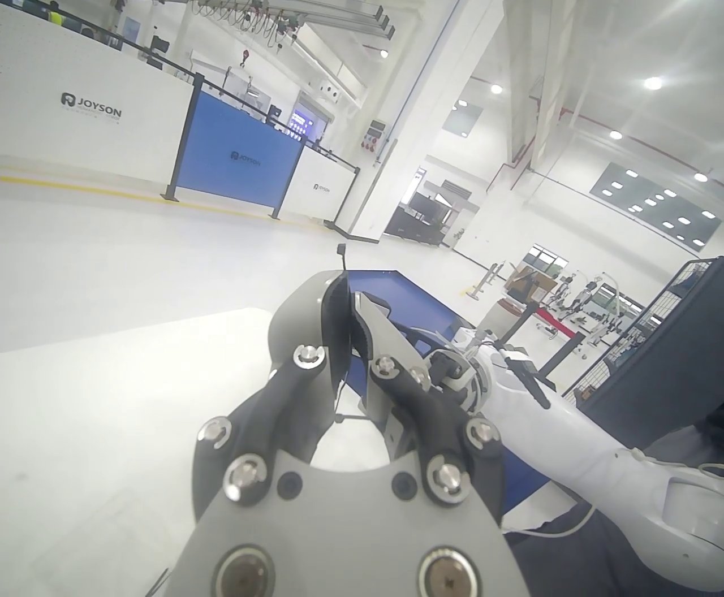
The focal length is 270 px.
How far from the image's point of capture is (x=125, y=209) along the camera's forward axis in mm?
2117

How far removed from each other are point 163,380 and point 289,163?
366.8cm

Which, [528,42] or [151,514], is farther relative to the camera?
[528,42]

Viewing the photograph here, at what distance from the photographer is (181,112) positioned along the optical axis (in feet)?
7.690

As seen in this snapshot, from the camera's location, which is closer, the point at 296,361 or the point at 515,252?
the point at 296,361

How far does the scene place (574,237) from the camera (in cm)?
572.3

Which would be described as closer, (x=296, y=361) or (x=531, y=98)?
(x=296, y=361)

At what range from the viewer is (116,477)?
281 millimetres

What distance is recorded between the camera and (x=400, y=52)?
380.7cm

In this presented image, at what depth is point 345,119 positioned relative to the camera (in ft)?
17.309

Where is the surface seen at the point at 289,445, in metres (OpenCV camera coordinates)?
(-0.017, 0.041, 0.075)

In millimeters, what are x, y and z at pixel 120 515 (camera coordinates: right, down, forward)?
(-240, 226, 255)

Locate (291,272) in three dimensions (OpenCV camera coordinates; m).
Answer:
(-0.575, -0.249, 2.589)

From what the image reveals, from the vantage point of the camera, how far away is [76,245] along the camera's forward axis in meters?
1.514

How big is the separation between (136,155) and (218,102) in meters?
0.906

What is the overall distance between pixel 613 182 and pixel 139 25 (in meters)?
8.894

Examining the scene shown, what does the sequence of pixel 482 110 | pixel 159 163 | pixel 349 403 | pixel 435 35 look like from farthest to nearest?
pixel 482 110
pixel 435 35
pixel 159 163
pixel 349 403

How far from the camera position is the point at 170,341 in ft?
1.536

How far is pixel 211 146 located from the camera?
2.698 meters

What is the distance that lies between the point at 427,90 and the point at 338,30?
84.11 inches

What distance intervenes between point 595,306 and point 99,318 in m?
7.784

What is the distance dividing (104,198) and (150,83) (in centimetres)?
101.3

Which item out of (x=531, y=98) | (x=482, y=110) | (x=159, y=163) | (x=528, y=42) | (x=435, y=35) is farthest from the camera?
(x=482, y=110)
